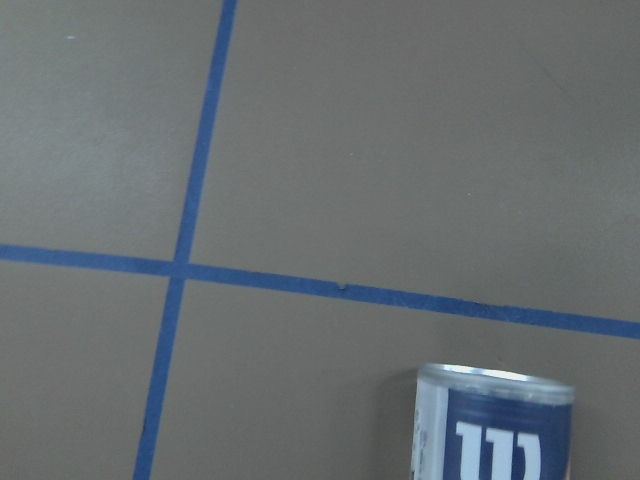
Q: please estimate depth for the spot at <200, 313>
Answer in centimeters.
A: About 28.7cm.
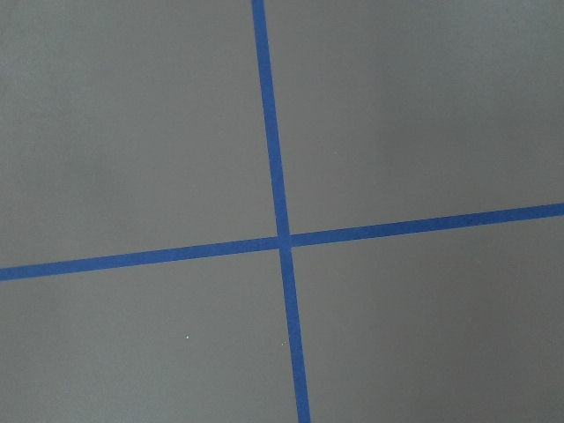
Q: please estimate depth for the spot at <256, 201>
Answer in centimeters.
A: About 32.8cm.
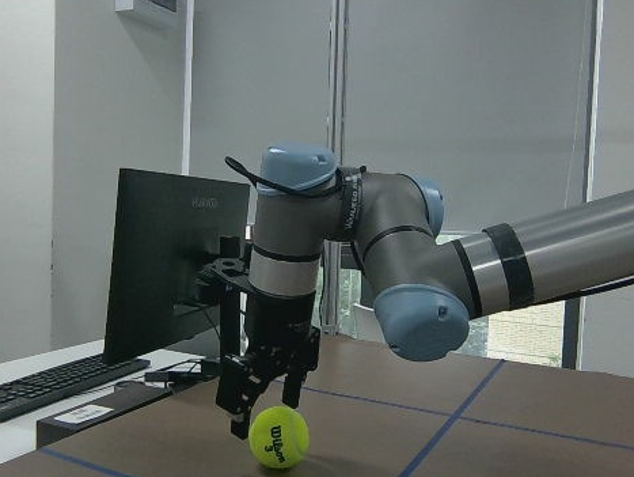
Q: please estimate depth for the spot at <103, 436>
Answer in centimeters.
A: About 78.7cm.
